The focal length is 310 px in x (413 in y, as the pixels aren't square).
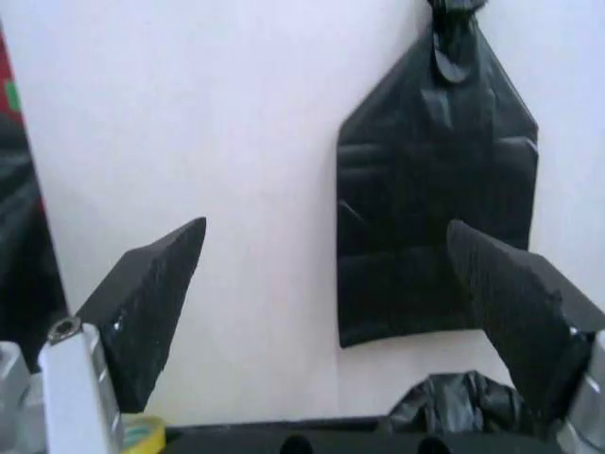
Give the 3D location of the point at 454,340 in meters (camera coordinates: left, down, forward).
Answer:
(-0.271, 0.149, 0.537)

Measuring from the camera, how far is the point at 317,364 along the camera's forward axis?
544 mm

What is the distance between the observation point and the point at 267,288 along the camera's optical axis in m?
0.492

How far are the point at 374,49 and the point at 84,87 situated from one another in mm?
389

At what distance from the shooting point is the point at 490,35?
0.410 metres

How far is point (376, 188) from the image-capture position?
0.428 meters

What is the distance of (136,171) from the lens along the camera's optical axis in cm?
43.3

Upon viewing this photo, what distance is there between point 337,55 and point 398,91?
0.089 metres

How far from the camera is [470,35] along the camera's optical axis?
1.289ft

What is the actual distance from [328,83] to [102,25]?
29.6 cm

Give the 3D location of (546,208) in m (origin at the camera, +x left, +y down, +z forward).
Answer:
(-0.384, -0.023, 0.474)

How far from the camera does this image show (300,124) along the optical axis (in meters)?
0.427

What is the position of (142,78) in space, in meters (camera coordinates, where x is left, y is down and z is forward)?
(0.212, -0.149, 0.402)

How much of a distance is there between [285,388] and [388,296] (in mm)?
233

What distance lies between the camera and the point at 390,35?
15.81 inches

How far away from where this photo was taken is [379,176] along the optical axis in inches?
16.72

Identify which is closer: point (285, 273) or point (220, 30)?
point (220, 30)

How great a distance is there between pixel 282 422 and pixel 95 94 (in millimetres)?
513

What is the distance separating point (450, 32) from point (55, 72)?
51.6cm

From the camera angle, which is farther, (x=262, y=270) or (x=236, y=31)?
(x=262, y=270)

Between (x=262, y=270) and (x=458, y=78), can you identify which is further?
(x=262, y=270)
